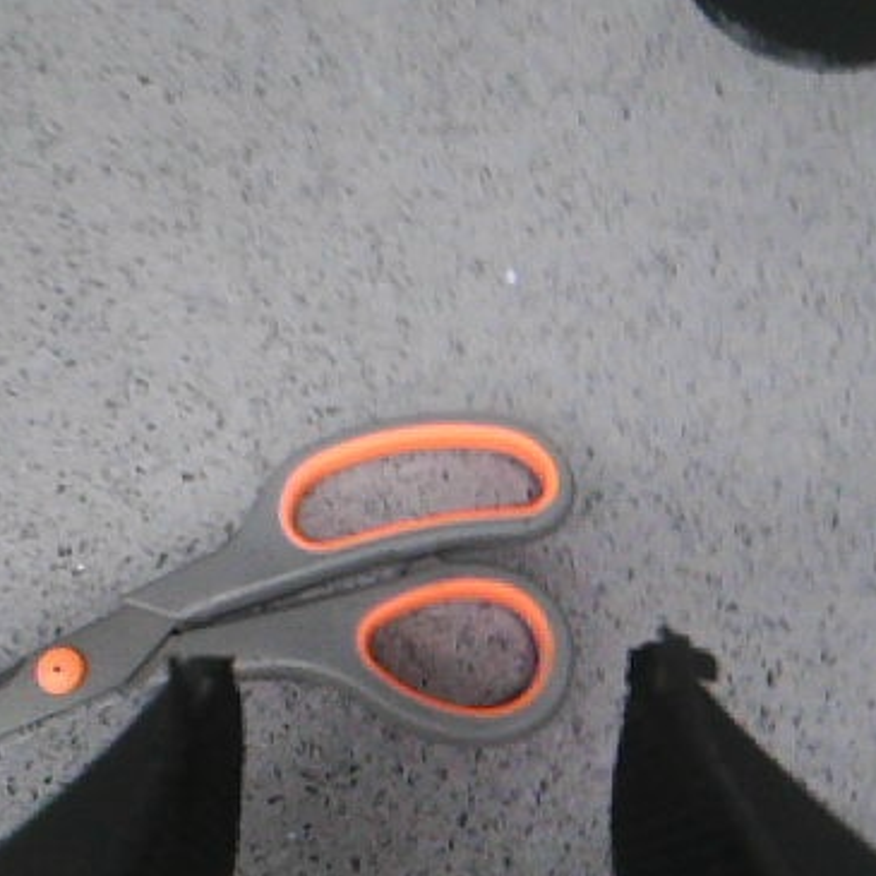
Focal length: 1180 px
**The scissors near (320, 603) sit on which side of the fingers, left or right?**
Left

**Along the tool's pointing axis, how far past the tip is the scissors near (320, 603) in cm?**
13 centimeters

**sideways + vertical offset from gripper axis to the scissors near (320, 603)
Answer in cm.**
Left 2 centimeters and down 6 centimeters

